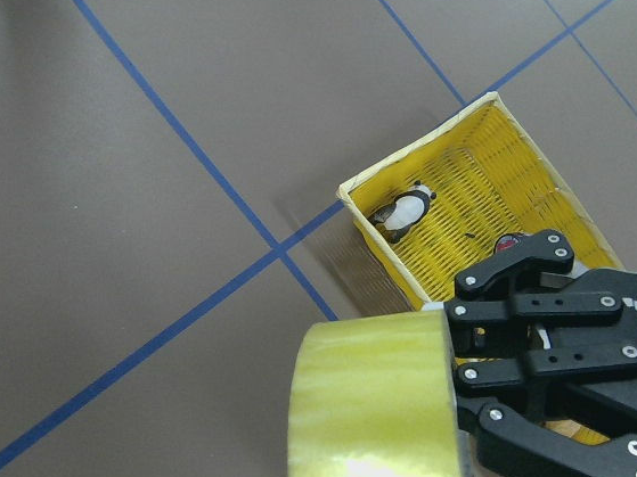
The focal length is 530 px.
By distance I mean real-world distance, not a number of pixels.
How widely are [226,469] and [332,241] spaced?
0.25 metres

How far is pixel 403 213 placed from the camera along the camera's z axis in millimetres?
561

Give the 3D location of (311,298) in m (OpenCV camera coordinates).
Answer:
(-0.007, 0.060, 0.523)

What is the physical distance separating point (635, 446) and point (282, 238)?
38.7cm

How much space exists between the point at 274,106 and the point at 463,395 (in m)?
0.46

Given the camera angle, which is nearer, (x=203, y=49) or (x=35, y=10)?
(x=35, y=10)

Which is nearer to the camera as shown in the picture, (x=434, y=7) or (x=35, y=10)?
(x=35, y=10)

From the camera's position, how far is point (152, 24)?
21.94 inches

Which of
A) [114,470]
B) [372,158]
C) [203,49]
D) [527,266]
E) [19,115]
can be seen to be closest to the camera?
[527,266]

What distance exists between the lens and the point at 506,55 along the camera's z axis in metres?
0.86

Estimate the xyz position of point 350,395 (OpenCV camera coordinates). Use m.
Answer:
(0.010, 0.050, 0.168)

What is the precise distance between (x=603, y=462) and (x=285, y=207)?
40.7cm

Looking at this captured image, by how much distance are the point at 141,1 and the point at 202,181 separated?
0.21 metres

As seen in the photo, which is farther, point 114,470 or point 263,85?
point 263,85

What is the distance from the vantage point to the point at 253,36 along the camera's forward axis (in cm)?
61.8

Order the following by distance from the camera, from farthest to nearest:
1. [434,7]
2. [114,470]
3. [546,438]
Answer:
[434,7] > [114,470] > [546,438]

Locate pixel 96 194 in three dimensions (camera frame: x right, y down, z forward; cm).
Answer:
(-19.6, -3.9, 46.2)

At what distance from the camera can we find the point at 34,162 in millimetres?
447

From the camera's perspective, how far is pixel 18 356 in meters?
0.39

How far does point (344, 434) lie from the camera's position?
6.33 inches

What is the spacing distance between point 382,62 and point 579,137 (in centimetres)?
37.8

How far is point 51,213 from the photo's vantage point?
438mm

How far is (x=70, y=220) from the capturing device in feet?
1.45
